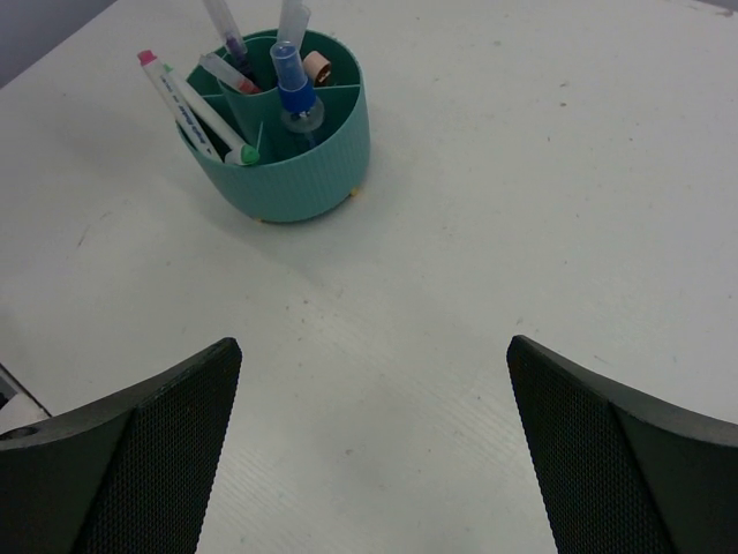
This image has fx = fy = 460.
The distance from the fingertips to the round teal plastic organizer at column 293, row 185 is 8.6 inches.
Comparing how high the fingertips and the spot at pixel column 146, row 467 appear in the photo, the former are higher.
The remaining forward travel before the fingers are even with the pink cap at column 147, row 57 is 9.3 inches.
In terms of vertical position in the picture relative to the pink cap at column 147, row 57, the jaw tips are further down.
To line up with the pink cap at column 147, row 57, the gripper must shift left.
